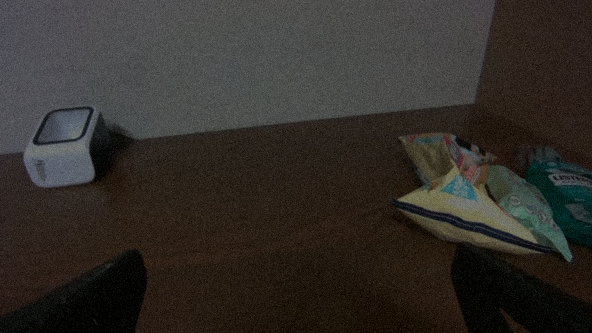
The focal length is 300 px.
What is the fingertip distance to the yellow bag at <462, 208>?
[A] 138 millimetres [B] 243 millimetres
B

